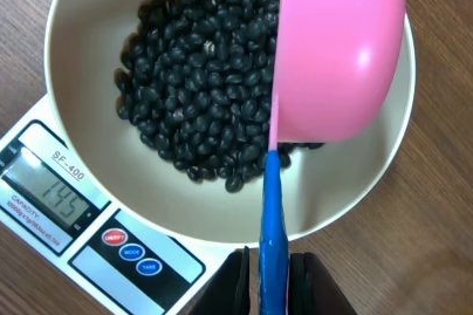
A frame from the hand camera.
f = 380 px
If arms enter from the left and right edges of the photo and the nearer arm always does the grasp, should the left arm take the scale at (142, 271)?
yes
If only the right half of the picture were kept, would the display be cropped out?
yes
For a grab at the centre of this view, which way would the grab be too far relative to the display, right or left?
right
